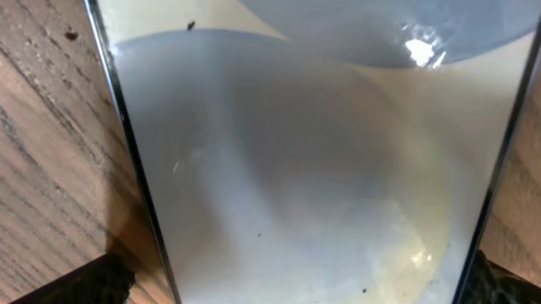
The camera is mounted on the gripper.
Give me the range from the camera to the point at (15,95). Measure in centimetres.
7.6 centimetres
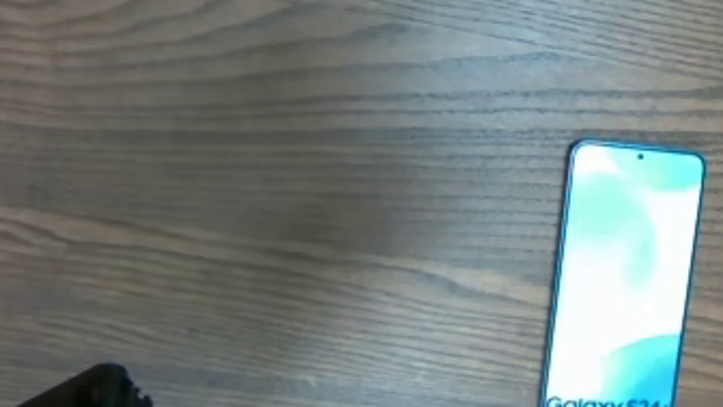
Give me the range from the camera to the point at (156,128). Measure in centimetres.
36.5 centimetres
